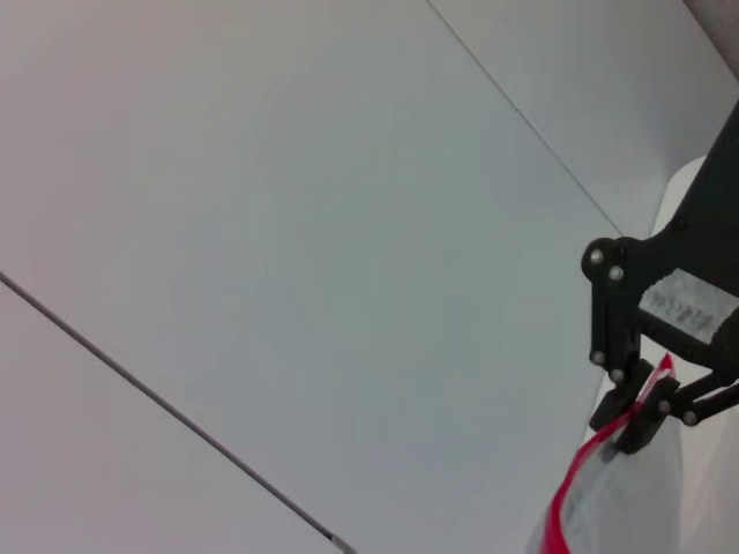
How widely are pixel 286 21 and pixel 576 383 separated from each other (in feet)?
1.187

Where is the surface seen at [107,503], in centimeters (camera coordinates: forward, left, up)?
(33.9, 12.1, -10.7)

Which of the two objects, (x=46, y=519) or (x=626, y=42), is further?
(x=626, y=42)

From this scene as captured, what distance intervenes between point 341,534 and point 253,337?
0.415ft

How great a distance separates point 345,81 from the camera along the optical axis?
504 mm

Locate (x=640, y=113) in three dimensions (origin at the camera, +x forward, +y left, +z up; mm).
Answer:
(779, -305, 183)

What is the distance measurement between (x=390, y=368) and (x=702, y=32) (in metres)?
0.752

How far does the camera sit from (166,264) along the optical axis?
1.264 ft

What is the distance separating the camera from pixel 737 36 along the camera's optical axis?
3.065 feet

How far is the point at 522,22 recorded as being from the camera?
670 millimetres

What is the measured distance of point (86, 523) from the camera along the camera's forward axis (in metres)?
0.331

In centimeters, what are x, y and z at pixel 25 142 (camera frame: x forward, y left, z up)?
(35.5, 16.7, 6.9)

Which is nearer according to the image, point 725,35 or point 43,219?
point 43,219

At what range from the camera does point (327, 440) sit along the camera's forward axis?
423 millimetres

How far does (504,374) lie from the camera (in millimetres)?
533

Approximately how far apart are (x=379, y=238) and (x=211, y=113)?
14.0 centimetres

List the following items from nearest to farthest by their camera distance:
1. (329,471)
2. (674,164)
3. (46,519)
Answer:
1. (46,519)
2. (329,471)
3. (674,164)

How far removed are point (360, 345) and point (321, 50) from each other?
0.688ft

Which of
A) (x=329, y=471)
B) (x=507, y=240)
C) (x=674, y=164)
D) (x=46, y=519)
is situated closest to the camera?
(x=46, y=519)

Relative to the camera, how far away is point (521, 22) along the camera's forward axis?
0.669m

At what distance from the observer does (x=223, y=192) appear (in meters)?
0.419

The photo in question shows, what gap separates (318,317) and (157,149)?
13.8 centimetres

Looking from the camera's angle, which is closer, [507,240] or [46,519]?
[46,519]
